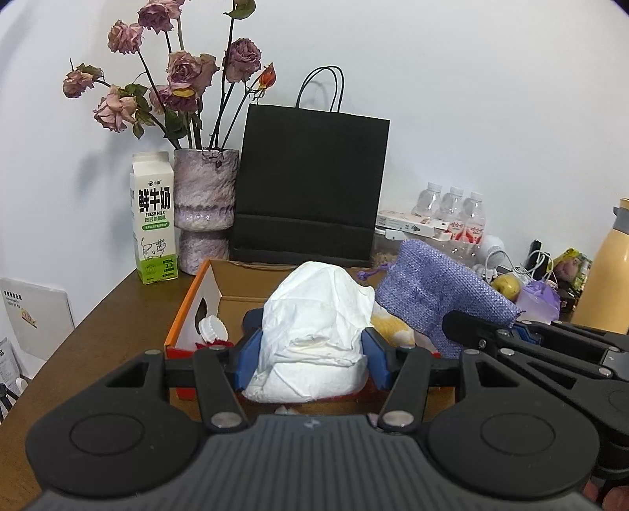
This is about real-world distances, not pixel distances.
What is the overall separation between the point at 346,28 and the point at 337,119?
10.20 inches

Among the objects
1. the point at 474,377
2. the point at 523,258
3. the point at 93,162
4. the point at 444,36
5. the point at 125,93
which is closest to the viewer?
the point at 474,377

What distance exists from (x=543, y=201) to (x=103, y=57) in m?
1.237

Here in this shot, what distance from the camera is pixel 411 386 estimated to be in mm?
75

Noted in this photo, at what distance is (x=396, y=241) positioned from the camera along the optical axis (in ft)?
1.797

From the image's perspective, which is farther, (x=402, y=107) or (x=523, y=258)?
(x=523, y=258)

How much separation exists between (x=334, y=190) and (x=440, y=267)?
1.157 feet

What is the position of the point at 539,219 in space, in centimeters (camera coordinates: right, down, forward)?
(66.7, -12.5, 66.5)

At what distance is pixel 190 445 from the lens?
47mm

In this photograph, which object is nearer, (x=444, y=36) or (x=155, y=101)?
(x=155, y=101)

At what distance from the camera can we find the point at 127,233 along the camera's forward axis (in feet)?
1.980

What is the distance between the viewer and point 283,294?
0.558ft

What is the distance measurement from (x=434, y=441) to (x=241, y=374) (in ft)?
0.251

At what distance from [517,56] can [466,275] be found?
2.615 ft

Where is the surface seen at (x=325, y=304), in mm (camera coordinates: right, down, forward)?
(7, 24, 164)

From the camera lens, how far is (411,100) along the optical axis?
0.548 meters

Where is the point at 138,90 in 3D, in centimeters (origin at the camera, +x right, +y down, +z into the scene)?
(-30.6, -30.1, 38.2)

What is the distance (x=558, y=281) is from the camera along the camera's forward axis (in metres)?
0.653

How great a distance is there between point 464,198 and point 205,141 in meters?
0.603

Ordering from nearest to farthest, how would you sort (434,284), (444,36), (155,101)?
(434,284) → (155,101) → (444,36)

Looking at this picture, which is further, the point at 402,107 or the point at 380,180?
the point at 402,107

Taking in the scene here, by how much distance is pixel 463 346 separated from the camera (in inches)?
6.39

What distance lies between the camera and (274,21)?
18.28 inches
